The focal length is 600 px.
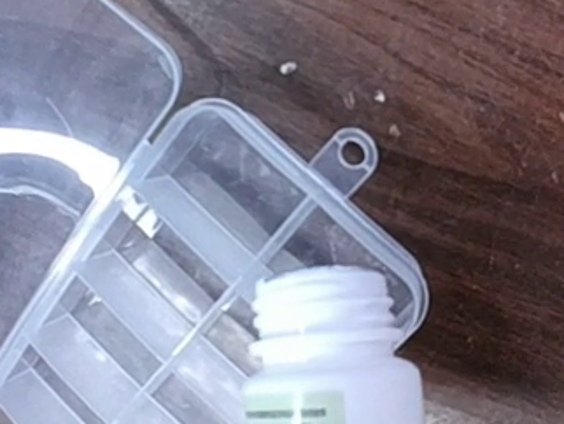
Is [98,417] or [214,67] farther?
[98,417]

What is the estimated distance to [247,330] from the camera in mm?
139

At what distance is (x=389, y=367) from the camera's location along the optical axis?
0.08 m

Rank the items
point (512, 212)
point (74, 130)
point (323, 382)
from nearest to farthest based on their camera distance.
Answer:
point (323, 382)
point (512, 212)
point (74, 130)

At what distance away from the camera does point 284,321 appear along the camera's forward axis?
0.09 meters

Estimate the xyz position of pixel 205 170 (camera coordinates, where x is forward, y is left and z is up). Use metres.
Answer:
(0.137, 0.018, 0.009)

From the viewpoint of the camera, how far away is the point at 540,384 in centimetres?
12.4

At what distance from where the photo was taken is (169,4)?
13.5cm

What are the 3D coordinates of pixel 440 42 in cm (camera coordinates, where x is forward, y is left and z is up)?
(12.0, -3.4, 3.6)

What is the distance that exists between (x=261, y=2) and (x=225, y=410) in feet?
0.32

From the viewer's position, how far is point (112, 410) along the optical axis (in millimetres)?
153

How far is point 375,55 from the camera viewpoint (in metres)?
0.12

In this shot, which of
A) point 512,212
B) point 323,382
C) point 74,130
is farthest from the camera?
point 74,130

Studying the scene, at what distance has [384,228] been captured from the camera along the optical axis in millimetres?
129

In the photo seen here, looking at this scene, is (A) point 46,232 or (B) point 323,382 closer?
(B) point 323,382

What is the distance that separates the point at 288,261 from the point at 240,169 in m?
0.02

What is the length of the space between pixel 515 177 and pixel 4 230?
135 millimetres

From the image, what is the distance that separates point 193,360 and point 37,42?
92 mm

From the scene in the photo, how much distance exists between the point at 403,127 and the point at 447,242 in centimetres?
2.7

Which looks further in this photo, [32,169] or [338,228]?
[32,169]

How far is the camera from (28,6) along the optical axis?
0.480ft

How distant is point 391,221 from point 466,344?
0.03 meters

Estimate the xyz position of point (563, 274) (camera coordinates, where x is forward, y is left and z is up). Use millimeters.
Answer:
(119, -61, -15)
